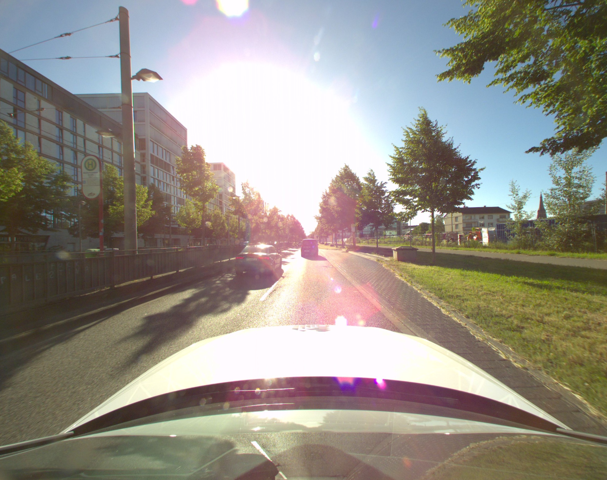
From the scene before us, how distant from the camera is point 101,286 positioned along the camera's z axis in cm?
543

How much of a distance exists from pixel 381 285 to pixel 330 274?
3.41 m

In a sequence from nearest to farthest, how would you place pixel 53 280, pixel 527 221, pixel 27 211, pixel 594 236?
1. pixel 53 280
2. pixel 594 236
3. pixel 527 221
4. pixel 27 211

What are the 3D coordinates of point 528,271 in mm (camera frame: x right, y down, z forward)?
(8670, 1289, 8920)

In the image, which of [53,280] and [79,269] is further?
[79,269]

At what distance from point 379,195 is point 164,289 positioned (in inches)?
725

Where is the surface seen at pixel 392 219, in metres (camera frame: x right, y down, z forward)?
(7.97, -1.78, 21.29)

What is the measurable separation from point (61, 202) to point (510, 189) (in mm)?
43721

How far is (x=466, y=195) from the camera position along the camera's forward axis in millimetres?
10157

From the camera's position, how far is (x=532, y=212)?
1886 cm

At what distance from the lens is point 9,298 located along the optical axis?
12.6ft

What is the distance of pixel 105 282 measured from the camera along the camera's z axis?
5.62 meters

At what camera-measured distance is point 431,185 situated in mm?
11939

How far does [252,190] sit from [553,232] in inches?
929

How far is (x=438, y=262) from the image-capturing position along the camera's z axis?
1290 centimetres

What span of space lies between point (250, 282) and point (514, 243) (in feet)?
72.4

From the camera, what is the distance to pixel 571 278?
24.3ft

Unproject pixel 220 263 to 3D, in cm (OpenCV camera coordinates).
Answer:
(-477, 136, 1250)

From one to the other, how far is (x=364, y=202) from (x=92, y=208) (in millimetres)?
34598

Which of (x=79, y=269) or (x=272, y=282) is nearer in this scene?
(x=79, y=269)

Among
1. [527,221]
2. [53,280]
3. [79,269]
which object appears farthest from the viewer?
[527,221]

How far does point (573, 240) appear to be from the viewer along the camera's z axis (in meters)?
15.0
